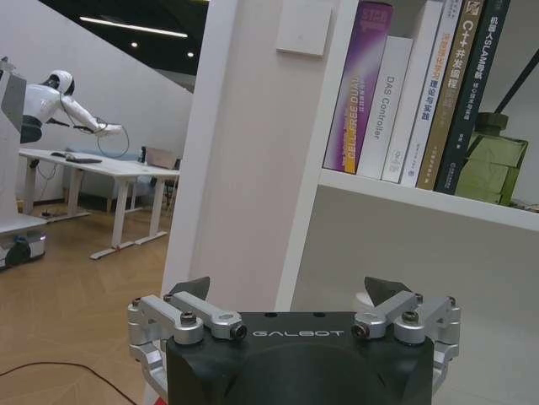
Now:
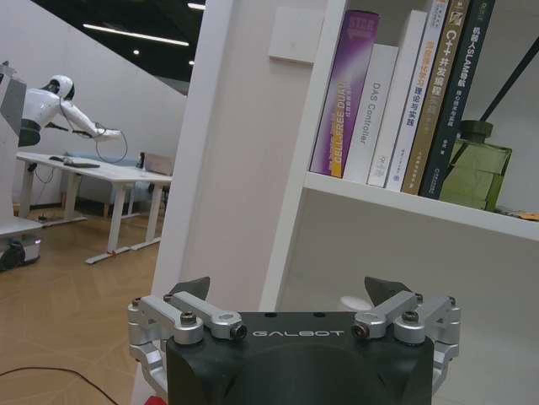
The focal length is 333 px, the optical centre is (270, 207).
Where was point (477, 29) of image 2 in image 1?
[494, 19]
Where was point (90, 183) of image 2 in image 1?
[92, 178]
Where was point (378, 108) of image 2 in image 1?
[392, 102]
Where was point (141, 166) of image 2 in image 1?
[142, 160]
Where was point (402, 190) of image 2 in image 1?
[417, 185]
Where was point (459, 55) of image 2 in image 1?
[476, 46]
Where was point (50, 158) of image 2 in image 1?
[52, 154]
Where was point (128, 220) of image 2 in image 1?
[131, 215]
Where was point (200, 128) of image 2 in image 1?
[208, 124]
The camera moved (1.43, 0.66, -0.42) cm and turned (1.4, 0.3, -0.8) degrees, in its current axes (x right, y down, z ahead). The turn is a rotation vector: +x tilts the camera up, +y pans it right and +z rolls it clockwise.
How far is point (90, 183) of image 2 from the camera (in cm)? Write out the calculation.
Match in image 1: (92, 178)
Lens distortion: small
Corrected for the turn = (92, 178) rotated by (-1.4, -0.3, 0.8) degrees = (90, 184)
Disparity in y = 184 - 183 = 1 px, too small to triangulate
Depth: about 398.1 cm
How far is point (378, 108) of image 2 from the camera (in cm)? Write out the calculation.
Match in image 1: (392, 102)
Lens distortion: small
Corrected for the turn = (392, 102) rotated by (-1.4, -0.3, 0.8) degrees = (391, 113)
Disparity in x = 391 - 378 = 13 px
Pixels from centre = 391 - 270 = 121 px
Depth = (focal length * move right - pixels from centre * move ahead) / disparity = (333 * 1.43 - 121 * (-0.42)) / 13 = (476.19 - (-50.82)) / 13 = 527.01 / 13 = 40.5 cm
